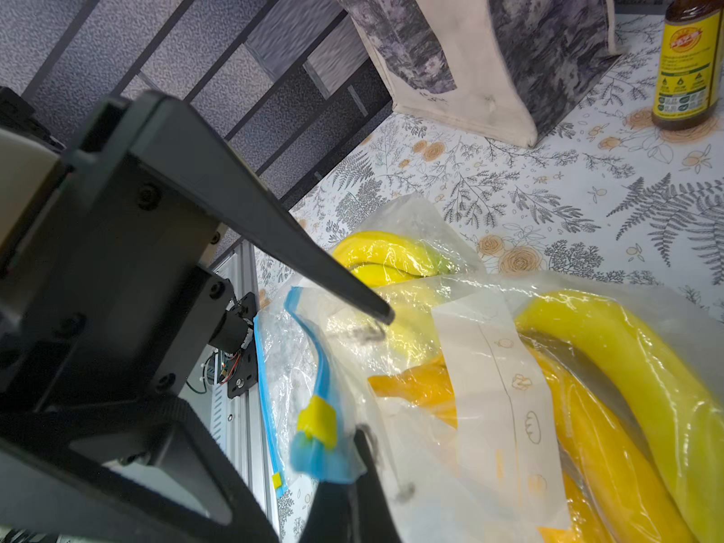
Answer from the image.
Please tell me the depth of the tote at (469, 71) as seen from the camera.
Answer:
15.7 inches.
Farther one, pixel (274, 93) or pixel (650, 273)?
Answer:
Pixel (274, 93).
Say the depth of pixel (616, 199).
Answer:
12.7 inches.
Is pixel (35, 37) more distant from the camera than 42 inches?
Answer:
No.
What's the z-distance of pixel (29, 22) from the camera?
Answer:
17.8 inches.
